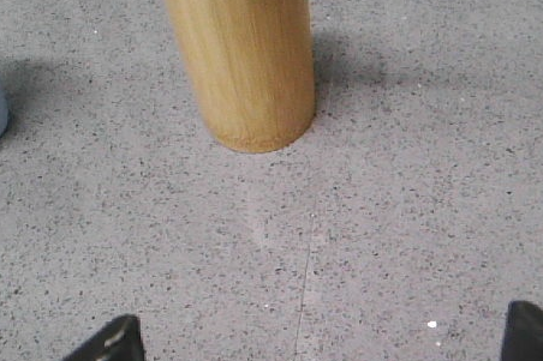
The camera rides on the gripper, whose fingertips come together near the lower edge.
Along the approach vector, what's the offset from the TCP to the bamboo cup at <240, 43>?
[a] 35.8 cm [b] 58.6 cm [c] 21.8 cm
c
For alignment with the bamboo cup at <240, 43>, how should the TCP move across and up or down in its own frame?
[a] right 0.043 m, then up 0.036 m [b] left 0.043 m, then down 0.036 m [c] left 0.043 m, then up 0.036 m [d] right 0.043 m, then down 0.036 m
c
